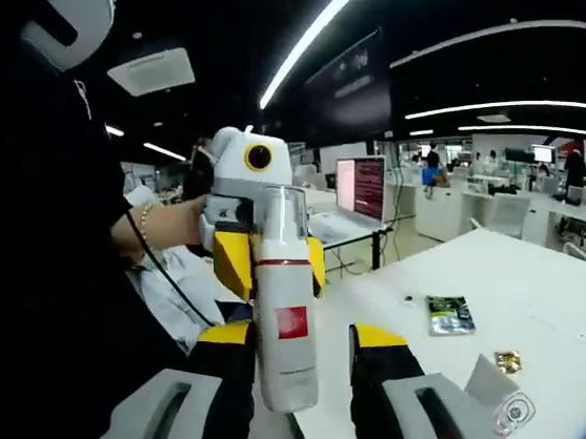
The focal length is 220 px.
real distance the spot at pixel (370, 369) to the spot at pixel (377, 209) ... 736 mm
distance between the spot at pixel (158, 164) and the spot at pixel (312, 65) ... 4357 mm
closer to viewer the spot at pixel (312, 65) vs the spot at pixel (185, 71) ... The spot at pixel (185, 71)
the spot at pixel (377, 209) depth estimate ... 742 mm
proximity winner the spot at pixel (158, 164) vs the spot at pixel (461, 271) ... The spot at pixel (461, 271)
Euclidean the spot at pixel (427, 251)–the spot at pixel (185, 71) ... 2897 mm
